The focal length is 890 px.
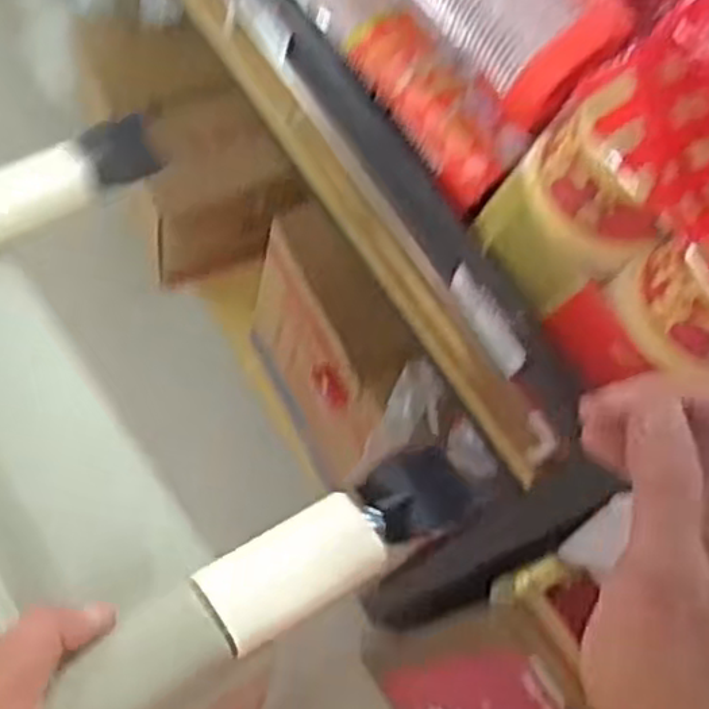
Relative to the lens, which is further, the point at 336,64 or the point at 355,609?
the point at 355,609

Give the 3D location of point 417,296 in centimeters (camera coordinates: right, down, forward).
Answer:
(5.3, -5.4, 89.2)

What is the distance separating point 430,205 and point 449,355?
143mm

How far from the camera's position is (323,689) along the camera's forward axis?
1.37 metres

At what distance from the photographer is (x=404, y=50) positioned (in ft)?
2.79

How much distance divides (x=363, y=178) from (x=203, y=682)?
0.64m

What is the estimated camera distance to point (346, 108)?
866 mm

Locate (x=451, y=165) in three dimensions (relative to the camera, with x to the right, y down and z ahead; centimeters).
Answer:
(7.7, -16.5, 83.1)

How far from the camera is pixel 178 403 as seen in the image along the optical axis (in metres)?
1.49

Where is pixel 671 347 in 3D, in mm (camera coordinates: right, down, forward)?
(223, -3, 727)

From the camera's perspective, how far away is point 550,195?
0.73 m

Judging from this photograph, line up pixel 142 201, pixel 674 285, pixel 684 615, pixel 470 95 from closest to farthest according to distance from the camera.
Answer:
pixel 684 615
pixel 674 285
pixel 470 95
pixel 142 201

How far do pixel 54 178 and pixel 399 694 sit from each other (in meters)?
1.09

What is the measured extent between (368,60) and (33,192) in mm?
494

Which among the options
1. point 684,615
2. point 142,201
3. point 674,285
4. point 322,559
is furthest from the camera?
point 142,201

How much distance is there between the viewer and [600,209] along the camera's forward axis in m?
0.70

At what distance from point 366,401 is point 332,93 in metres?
0.36

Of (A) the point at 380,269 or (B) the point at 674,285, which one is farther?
(A) the point at 380,269

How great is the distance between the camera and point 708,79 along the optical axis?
0.68 m

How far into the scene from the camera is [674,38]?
67.0 cm

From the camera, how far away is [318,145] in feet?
3.05

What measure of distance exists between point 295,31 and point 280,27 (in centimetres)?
1.8
